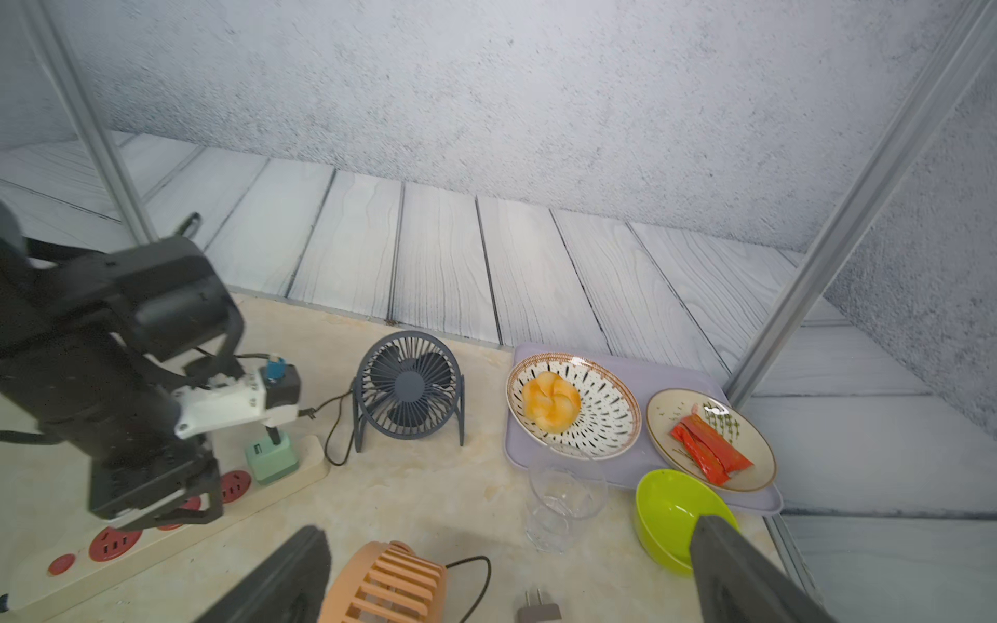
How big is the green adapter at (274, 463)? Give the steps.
Physical span ≈ 4.7 cm
Endpoints: (262, 440), (282, 477)
Apparent span = √((282 - 262)² + (477 - 440)²) = 42 px
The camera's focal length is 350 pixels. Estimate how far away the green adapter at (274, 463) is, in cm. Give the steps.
Distance = focal length · physical span / apparent span = 350 · 4.7 / 42 = 39.2 cm
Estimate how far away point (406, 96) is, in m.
0.644
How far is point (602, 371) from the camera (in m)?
0.564
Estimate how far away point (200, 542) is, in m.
0.354
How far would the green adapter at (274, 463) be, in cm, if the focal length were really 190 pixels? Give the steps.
Distance = focal length · physical span / apparent span = 190 · 4.7 / 42 = 21.3 cm
